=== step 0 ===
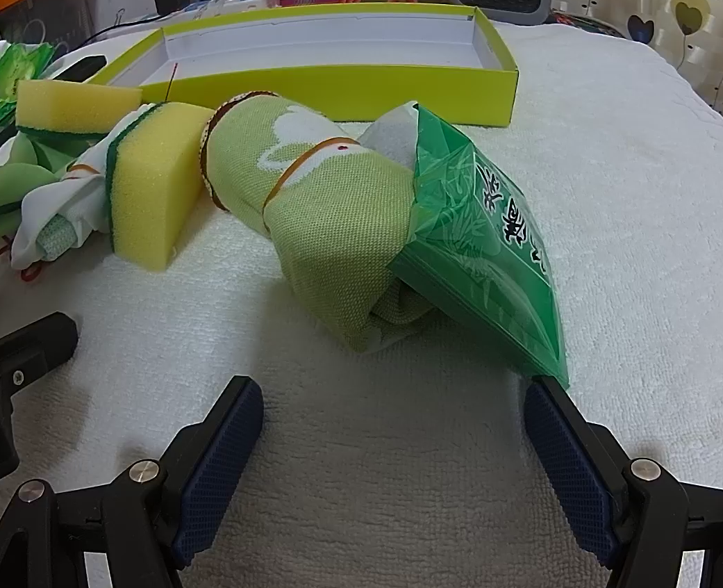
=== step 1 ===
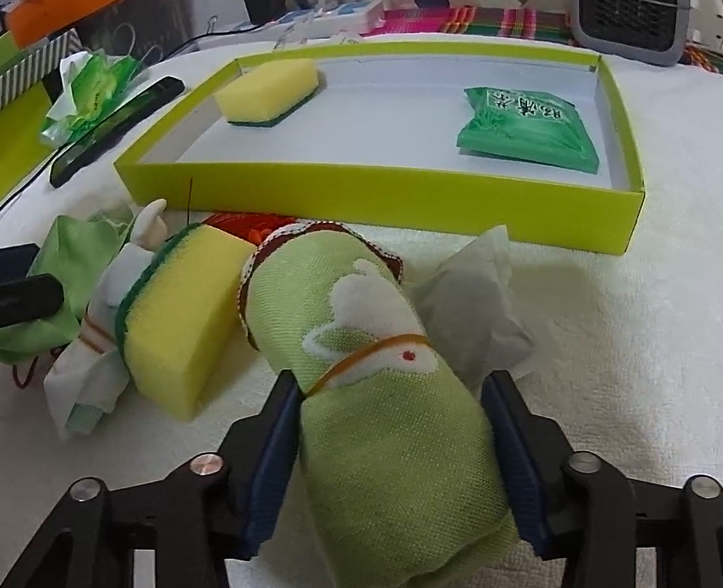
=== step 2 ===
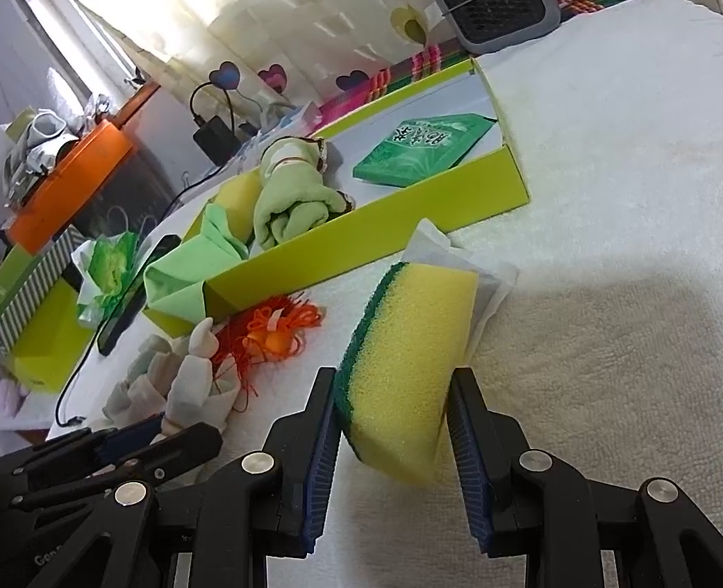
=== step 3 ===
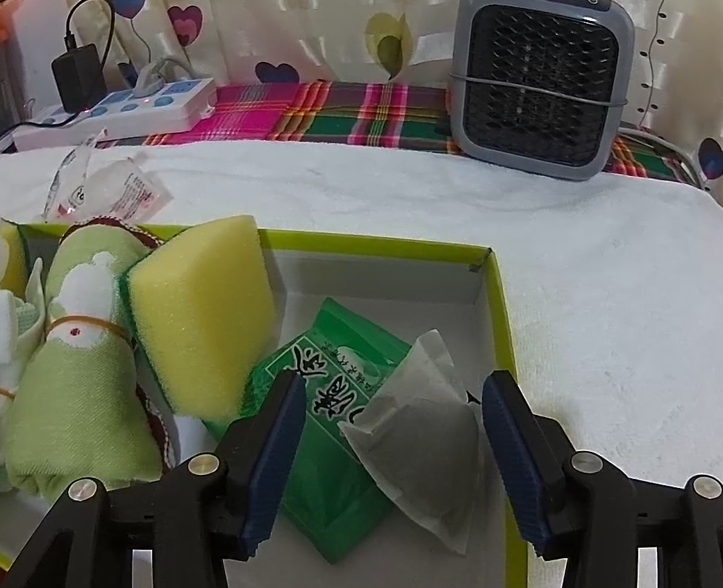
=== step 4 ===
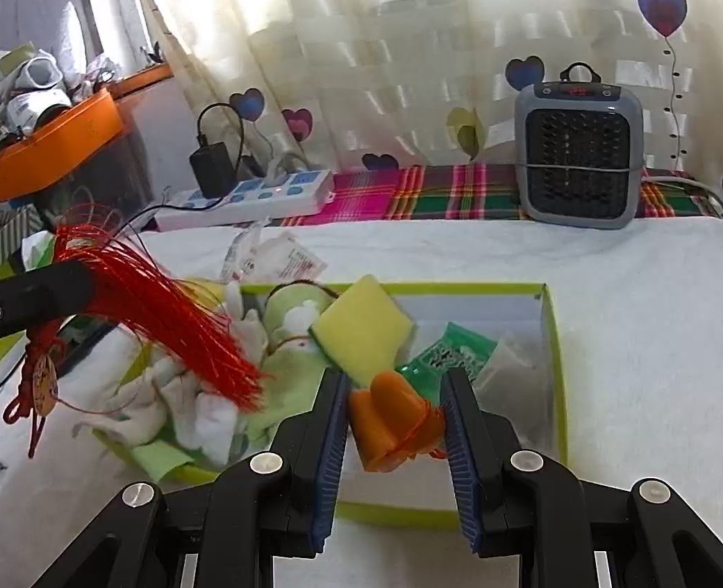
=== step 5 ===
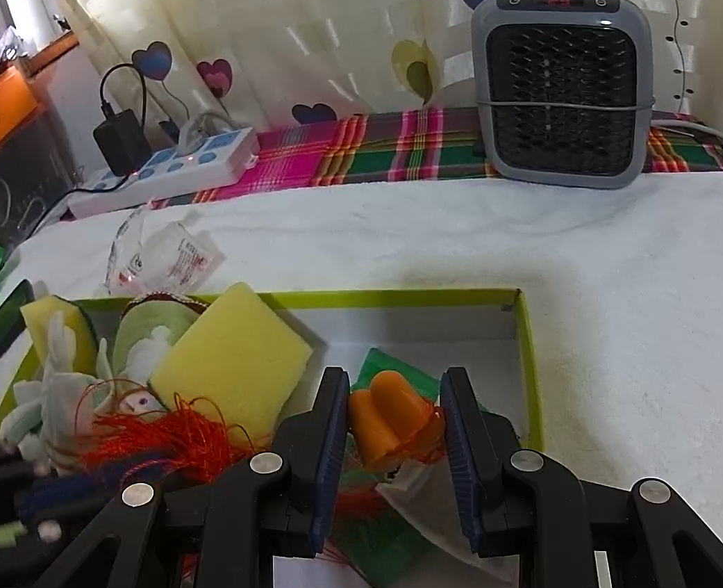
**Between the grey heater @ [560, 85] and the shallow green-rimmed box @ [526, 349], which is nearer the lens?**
The closer one is the shallow green-rimmed box.

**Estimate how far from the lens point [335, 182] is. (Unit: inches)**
I'd estimate 13.2 inches.

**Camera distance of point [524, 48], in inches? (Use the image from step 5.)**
Maybe 8.3 inches.

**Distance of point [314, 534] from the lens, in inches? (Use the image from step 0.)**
Roughly 3.8 inches from the viewpoint.

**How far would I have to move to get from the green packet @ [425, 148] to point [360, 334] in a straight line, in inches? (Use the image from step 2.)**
I'd say 6.9 inches.

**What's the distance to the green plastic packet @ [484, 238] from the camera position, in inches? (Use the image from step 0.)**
The depth is 4.1 inches.

